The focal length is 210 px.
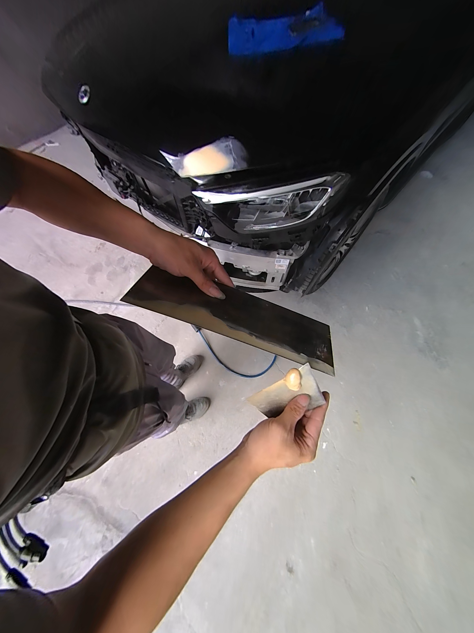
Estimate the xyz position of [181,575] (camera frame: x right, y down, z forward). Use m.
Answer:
(-0.063, 0.290, 0.230)

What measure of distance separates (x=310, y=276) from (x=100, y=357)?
100.6 centimetres

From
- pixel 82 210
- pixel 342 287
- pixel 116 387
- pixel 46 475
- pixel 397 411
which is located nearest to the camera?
pixel 46 475

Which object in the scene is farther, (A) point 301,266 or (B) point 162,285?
(A) point 301,266

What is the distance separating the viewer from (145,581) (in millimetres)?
215

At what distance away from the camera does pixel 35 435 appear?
220 mm

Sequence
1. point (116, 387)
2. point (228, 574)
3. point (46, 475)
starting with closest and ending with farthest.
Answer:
1. point (46, 475)
2. point (116, 387)
3. point (228, 574)

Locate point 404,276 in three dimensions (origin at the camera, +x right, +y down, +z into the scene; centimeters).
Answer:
(121.3, -29.3, 149.0)

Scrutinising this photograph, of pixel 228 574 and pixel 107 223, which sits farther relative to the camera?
pixel 228 574

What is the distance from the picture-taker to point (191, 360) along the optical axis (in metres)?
1.255

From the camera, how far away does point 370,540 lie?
0.921 meters

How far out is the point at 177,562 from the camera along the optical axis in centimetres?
22.9

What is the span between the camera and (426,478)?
99.3 cm

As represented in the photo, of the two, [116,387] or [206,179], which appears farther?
[206,179]

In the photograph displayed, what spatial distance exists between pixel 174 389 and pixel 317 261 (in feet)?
2.746

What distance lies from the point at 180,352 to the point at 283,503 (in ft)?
3.157

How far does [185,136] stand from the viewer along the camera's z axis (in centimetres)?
66.6

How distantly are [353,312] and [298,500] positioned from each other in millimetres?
1132

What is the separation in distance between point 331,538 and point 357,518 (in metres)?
0.151

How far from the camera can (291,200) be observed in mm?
744

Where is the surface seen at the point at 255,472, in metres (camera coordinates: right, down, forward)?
(0.024, 0.206, 0.272)

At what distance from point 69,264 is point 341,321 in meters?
2.012

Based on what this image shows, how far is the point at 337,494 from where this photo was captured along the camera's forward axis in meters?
1.015
